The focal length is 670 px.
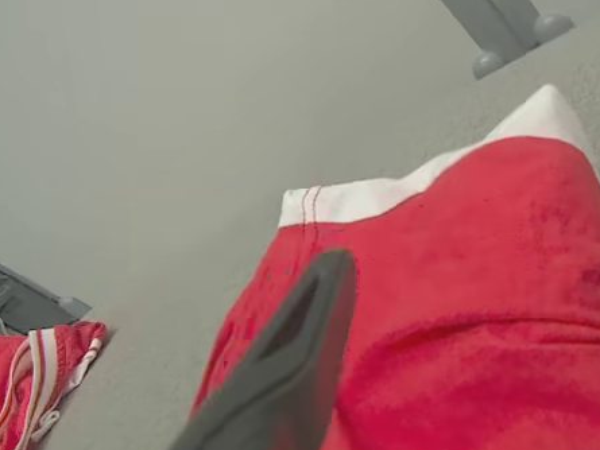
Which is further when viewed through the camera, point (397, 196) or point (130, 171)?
point (130, 171)

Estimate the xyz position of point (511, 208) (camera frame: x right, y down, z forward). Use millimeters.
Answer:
(59, -5, 182)

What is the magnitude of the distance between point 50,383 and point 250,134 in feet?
1.36

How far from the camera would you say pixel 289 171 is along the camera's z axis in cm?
89.1

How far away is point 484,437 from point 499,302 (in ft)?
0.11

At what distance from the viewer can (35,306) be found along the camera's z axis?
5.695 ft

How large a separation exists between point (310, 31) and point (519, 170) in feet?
1.84

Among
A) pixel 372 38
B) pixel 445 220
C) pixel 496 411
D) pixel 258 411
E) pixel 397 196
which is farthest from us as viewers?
pixel 372 38

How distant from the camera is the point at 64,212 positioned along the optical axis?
44.09 inches

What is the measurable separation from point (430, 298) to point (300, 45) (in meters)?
0.59

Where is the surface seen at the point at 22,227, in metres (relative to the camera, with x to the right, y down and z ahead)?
(-0.421, 0.002, 1.193)

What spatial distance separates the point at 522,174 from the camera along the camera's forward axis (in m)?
0.19

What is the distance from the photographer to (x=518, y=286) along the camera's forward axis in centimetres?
16.6

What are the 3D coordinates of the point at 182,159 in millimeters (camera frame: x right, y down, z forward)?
(-147, -86, 942)

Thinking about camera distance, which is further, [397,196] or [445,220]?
[397,196]

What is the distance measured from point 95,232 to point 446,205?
1003 millimetres

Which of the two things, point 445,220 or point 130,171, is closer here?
point 445,220

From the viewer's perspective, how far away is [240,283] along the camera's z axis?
16.75 inches

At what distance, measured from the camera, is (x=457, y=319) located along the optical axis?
171 millimetres

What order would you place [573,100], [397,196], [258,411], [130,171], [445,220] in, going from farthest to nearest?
[130,171] → [573,100] → [397,196] → [445,220] → [258,411]

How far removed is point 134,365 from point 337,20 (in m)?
0.40

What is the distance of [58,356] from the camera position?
1.781 feet

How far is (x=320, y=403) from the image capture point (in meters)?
0.09
